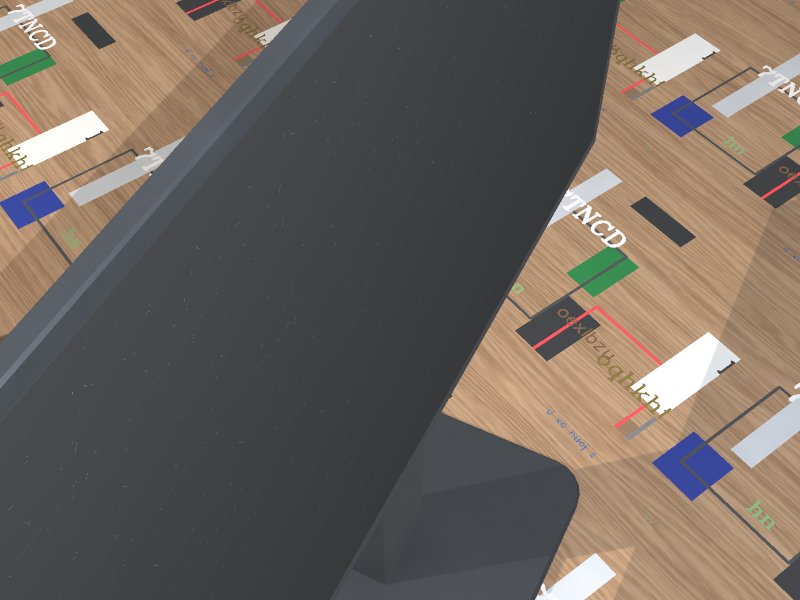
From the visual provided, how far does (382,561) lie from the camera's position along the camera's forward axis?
707 mm

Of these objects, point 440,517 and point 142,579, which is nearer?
point 142,579

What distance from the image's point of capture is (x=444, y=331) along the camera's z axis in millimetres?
593

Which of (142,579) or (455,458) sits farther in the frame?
(455,458)

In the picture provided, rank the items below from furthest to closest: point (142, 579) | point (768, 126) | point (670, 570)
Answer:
point (768, 126) → point (670, 570) → point (142, 579)

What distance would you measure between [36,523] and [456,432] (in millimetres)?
542

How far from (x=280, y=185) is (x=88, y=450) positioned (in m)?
0.099

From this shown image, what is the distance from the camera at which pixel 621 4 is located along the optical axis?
3.701 ft

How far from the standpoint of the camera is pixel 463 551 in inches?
29.43

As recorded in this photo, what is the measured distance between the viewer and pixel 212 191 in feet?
0.994

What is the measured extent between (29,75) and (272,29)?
0.235 metres

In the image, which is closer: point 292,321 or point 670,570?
point 292,321

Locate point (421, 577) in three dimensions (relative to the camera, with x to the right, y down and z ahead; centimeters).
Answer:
(1.4, 18.2, 73.6)

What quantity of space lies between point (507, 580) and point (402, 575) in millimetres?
69

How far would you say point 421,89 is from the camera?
1.397ft

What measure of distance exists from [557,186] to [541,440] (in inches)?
7.61

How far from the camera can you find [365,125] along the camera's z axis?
0.387m

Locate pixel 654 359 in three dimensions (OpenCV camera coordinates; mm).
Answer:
(194, 45, 856)

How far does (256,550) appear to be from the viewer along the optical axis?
17.41 inches

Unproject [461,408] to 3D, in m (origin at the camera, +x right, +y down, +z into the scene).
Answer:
(0.045, 0.080, 0.830)

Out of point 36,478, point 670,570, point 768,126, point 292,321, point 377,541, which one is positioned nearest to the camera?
point 36,478

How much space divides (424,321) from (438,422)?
0.895ft

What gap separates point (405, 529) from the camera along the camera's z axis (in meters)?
0.729
